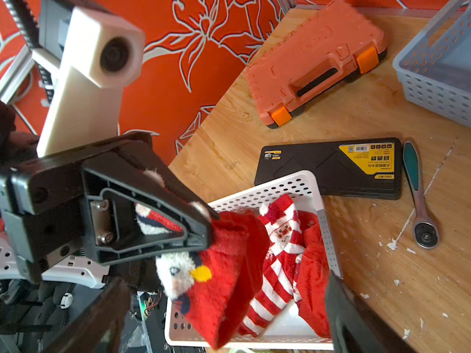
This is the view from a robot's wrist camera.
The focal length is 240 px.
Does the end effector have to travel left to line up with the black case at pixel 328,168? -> no
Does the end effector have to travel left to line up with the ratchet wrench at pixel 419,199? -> no
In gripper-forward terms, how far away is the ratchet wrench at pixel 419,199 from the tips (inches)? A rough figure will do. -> 8 in
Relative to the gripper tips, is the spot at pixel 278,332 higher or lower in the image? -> lower
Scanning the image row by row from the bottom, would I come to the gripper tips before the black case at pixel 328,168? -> yes
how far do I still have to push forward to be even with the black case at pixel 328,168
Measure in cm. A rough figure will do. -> 30 cm
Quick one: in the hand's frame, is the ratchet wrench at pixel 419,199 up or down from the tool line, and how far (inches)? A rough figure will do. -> 4 in down
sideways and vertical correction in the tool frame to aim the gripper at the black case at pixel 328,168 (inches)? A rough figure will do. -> 7 in right and 4 in down
